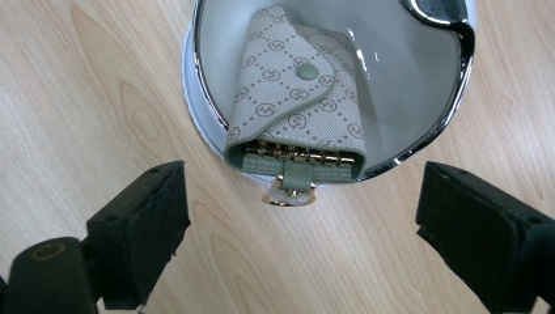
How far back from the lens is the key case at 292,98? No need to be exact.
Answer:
About 13 cm
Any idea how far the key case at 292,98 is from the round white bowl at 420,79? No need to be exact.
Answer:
About 7 cm
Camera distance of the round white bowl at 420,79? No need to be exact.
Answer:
About 15 cm
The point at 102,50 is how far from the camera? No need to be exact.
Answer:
About 19 cm
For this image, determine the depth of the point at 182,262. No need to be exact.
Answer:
About 21 cm
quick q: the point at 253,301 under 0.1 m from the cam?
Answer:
No
